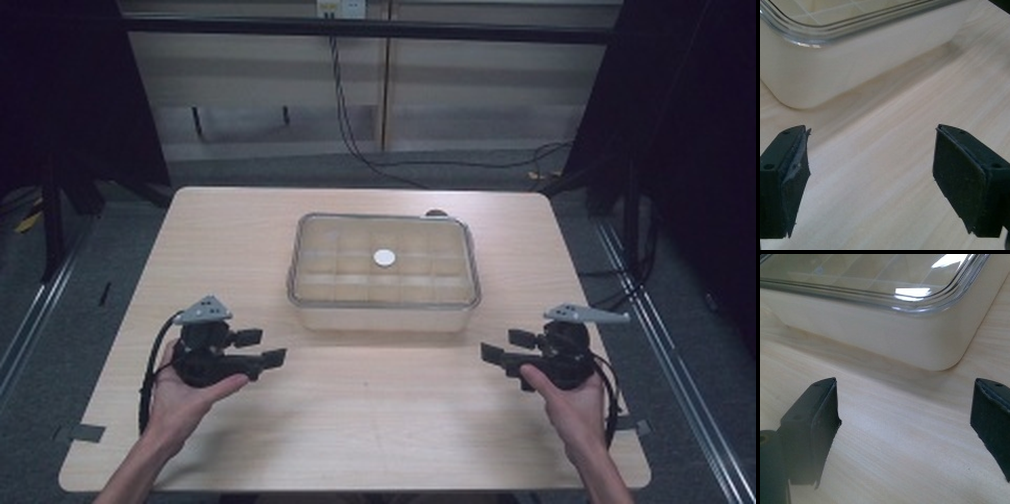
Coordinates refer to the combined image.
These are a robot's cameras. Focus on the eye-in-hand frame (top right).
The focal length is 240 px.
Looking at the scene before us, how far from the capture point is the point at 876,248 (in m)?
0.17

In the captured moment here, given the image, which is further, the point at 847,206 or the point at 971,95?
the point at 971,95

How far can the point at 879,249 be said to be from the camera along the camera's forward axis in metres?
0.17

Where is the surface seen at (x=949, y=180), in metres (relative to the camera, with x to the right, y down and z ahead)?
(0.023, 0.020, 0.094)

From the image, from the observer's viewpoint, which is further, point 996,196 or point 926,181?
point 926,181

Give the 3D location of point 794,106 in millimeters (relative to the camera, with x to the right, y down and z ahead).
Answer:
(-76, -16, 198)

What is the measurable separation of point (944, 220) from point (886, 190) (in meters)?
0.05

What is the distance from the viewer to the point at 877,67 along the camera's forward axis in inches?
9.53

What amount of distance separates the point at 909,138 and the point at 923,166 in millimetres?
29

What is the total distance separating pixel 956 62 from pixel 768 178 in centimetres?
32.1

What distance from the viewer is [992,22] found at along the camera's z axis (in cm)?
46.5

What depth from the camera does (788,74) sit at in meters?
0.17

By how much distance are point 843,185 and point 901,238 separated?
0.06 m

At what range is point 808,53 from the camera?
15.1cm

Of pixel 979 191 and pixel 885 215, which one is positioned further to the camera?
pixel 885 215

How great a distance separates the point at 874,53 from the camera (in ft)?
0.69

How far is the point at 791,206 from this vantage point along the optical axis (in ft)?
0.24

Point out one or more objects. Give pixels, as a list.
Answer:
- clear lid (846,15)
